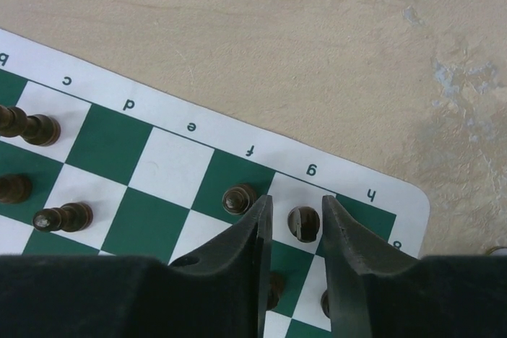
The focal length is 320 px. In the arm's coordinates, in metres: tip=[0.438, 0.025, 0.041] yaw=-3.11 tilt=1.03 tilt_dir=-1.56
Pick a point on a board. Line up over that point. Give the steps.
Board: pixel (146, 159)
Where the gripper would land: (295, 203)
Error right in the image ≈ -0.083 m
Error up in the image ≈ 0.025 m
Image right, in the arm's axes = (cos(yaw), sin(yaw)) = (cos(-3.11), sin(-3.11)) = (-1.000, -0.032)
Image up, in the arm's axes = (-sin(yaw), cos(yaw)) = (0.032, -1.000)
Move = error right × image right + error up × image up = -0.083 × (-1.000, -0.032) + 0.025 × (0.032, -1.000) = (0.084, -0.022) m
Goal = tip + move = (0.438, 0.025) + (0.084, -0.022) = (0.522, 0.003) m
Length of the move = √(0.084² + (-0.022)²) = 0.087 m
Already lined up (within 0.02 m)? 0.087 ≥ 0.02, so no
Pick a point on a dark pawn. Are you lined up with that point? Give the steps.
Dark pawn: pixel (70, 218)
Where the gripper would land: (295, 203)
Error right in the image ≈ -0.114 m
Error up in the image ≈ -0.008 m
Image right, in the arm's axes = (cos(yaw), sin(yaw)) = (cos(-3.11), sin(-3.11)) = (-1.000, -0.032)
Image up, in the arm's axes = (-sin(yaw), cos(yaw)) = (0.032, -1.000)
Move = error right × image right + error up × image up = -0.114 × (-1.000, -0.032) + (-0.008) × (0.032, -1.000) = (0.114, 0.012) m
Goal = tip + move = (0.438, 0.025) + (0.114, 0.012) = (0.552, 0.037) m
Length of the move = √(0.114² + 0.012²) = 0.115 m
Lined up (within 0.02 m)? 0.115 ≥ 0.02, so no
